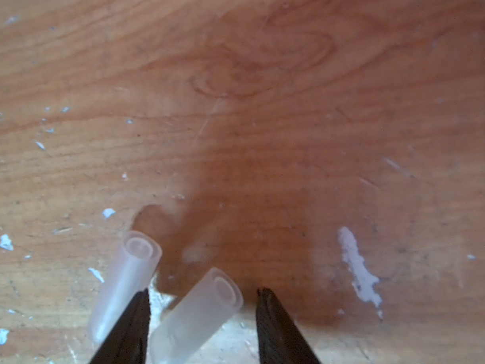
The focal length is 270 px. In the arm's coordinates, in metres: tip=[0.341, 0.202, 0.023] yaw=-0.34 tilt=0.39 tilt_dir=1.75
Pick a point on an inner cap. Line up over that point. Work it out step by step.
Inner cap: at (194, 327)
Going straight down, the gripper lands at: (201, 304)
Offset right in the image: about -0.001 m
Offset up in the image: about -0.008 m
Image right, in the arm's axes = (cos(yaw), sin(yaw)) = (cos(-0.34), sin(-0.34)) = (0.943, -0.333)
Image up, in the arm's axes = (-sin(yaw), cos(yaw)) = (0.333, 0.943)
Move = offset right * image right + offset up * image up = -0.001 * (0.943, -0.333) + (-0.008) * (0.333, 0.943) = (-0.004, -0.007) m
Goal = tip + move = (0.341, 0.202) + (-0.004, -0.007) = (0.337, 0.195) m
Distance to move = sqrt((-0.004)^2 + (-0.007)^2) = 0.008 m
Lined up before the move (within 0.02 m)? 0.008 < 0.02, so yes
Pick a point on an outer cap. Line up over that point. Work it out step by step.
Outer cap: at (124, 283)
Going straight down, the gripper lands at: (201, 304)
Offset right in the image: about -0.027 m
Offset up in the image: about 0.005 m
Image right, in the arm's axes = (cos(yaw), sin(yaw)) = (cos(-0.34), sin(-0.34)) = (0.943, -0.333)
Image up, in the arm's axes = (-sin(yaw), cos(yaw)) = (0.333, 0.943)
Move = offset right * image right + offset up * image up = -0.027 * (0.943, -0.333) + 0.005 * (0.333, 0.943) = (-0.024, 0.014) m
Goal = tip + move = (0.341, 0.202) + (-0.024, 0.014) = (0.317, 0.216) m
Distance to move = sqrt((-0.024)^2 + 0.014^2) = 0.028 m
Lined up before the move (within 0.02 m)? 0.028 >= 0.02, so no
